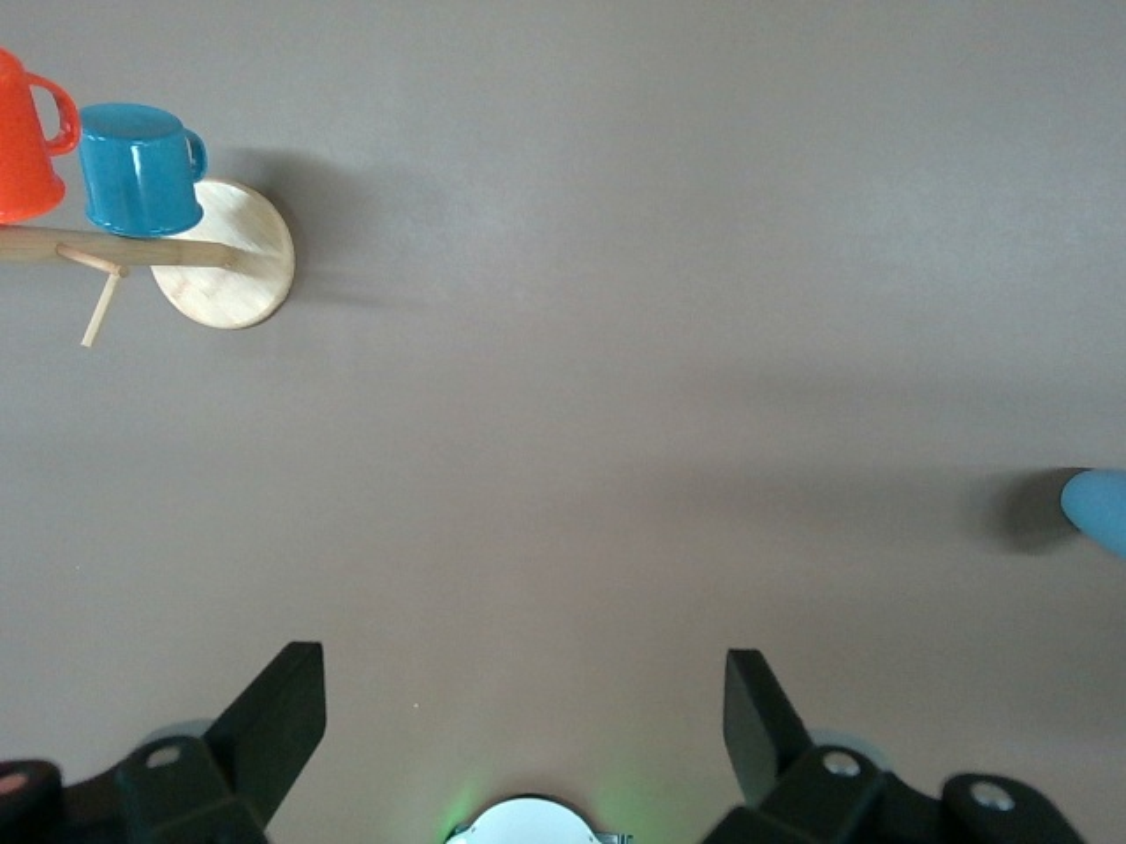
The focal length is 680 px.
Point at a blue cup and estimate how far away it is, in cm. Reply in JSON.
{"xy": [143, 162], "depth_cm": 45.6}
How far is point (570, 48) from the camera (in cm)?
56.8
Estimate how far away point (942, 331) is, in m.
0.604
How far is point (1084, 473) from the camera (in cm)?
62.2
